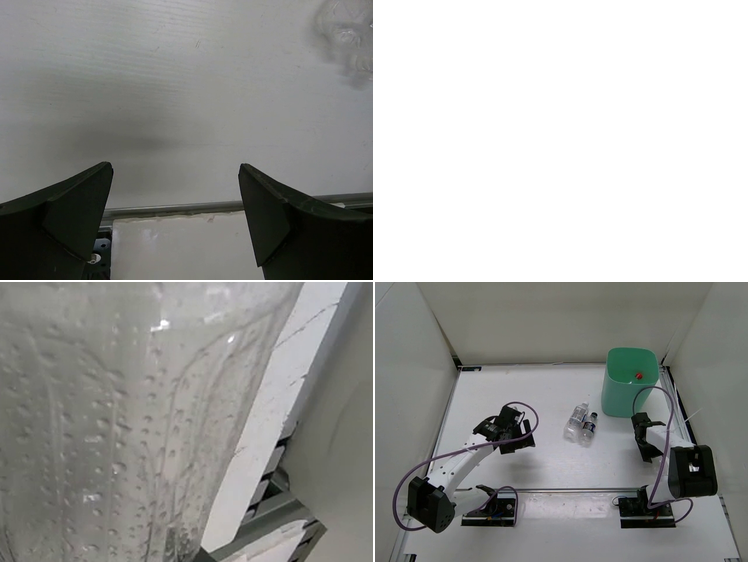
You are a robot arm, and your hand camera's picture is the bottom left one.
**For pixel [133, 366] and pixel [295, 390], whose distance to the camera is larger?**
Pixel [295, 390].

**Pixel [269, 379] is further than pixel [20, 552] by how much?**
10.4 cm.

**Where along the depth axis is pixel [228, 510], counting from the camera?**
26.3 cm.

